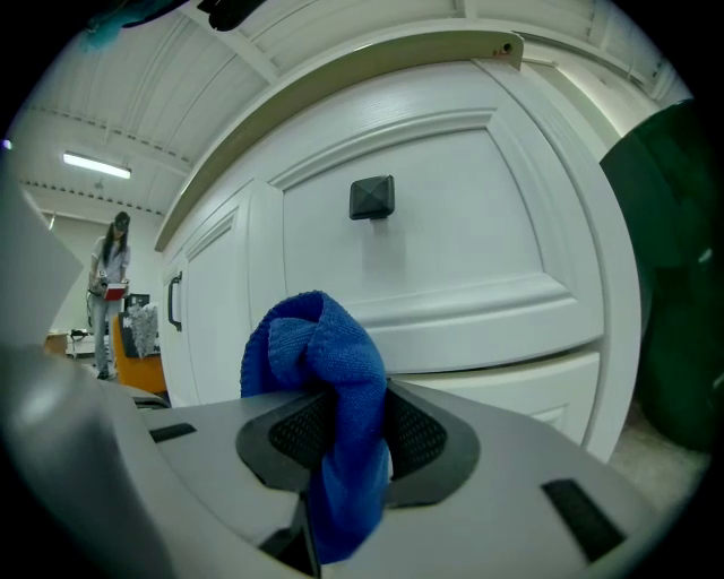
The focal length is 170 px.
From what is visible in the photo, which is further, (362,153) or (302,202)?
(302,202)

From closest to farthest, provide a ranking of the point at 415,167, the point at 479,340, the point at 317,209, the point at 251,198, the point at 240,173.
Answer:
1. the point at 479,340
2. the point at 415,167
3. the point at 317,209
4. the point at 251,198
5. the point at 240,173

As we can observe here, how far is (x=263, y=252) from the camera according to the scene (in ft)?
0.50

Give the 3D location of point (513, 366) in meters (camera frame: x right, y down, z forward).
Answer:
(0.093, 0.043, 0.081)

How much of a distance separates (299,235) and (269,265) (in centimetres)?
4.0

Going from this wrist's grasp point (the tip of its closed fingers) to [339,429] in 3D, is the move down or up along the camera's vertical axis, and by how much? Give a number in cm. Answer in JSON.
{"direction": "down", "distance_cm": 2.4}

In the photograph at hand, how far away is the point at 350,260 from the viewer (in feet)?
0.41

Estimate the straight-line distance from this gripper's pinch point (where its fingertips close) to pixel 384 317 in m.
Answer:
0.04

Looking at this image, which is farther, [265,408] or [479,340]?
[479,340]

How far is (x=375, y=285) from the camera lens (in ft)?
0.38

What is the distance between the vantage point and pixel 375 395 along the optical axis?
87 mm

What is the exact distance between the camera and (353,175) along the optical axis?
12.4cm

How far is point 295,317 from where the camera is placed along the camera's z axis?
9.9cm

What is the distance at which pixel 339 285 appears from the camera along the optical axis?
126 millimetres

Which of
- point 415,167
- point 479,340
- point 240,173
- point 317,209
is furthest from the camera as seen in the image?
point 240,173

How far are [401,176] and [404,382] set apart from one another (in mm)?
143

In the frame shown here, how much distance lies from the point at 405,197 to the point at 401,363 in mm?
113

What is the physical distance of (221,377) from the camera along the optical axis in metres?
0.19

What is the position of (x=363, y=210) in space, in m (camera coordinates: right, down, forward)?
(0.001, -0.055, 0.102)

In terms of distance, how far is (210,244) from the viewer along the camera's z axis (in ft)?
0.70

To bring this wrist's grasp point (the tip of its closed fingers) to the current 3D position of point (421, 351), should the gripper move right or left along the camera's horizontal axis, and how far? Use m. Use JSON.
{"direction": "right", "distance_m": 0.043}

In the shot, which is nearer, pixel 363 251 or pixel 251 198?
pixel 363 251

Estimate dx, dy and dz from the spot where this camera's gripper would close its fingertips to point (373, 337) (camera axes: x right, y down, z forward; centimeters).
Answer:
(1.5, -2.7, 0.2)

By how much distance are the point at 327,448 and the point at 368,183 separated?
6.64 inches

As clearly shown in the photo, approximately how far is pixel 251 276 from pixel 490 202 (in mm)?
213

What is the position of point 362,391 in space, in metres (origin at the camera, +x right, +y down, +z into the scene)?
(0.000, 0.051, 0.086)

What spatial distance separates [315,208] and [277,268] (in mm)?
62
